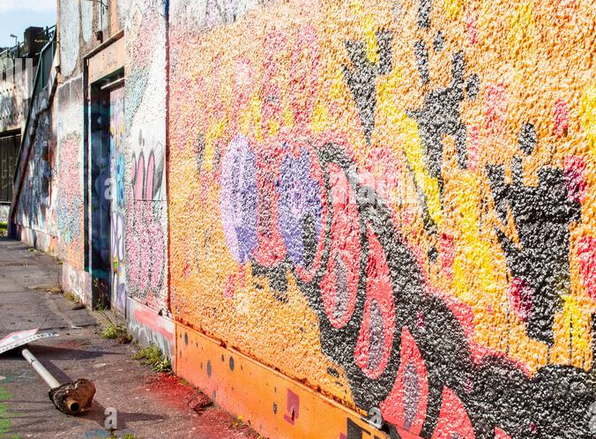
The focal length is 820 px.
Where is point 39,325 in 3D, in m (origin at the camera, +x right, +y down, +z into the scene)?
(-2.83, 1.17, 9.35)

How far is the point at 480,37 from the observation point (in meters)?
2.91

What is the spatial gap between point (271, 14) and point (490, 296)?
8.42 feet

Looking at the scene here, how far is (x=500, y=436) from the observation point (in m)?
2.82

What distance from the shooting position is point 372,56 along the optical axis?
143 inches

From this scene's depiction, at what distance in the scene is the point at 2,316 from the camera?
32.4 ft

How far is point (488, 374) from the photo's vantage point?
288 cm

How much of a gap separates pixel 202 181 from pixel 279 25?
5.58 feet

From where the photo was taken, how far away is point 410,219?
3.36 meters

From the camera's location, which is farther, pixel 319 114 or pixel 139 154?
pixel 139 154

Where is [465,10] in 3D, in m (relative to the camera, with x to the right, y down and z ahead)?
(0.62, -0.77, 3.00)

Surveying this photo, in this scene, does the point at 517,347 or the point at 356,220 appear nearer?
the point at 517,347

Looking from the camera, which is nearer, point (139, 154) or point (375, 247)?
point (375, 247)

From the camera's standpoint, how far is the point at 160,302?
739cm

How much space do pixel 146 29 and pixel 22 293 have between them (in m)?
5.50

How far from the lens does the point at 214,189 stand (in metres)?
5.78

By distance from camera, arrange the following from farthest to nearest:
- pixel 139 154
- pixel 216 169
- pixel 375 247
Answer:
pixel 139 154 → pixel 216 169 → pixel 375 247

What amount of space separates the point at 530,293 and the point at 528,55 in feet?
2.58

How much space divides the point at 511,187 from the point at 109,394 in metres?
4.53

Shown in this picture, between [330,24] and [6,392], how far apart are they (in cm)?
407

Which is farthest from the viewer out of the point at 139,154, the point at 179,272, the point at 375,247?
the point at 139,154

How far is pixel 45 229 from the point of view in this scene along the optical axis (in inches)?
709

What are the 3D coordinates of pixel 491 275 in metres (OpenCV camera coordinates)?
(0.68, 0.20, 2.85)
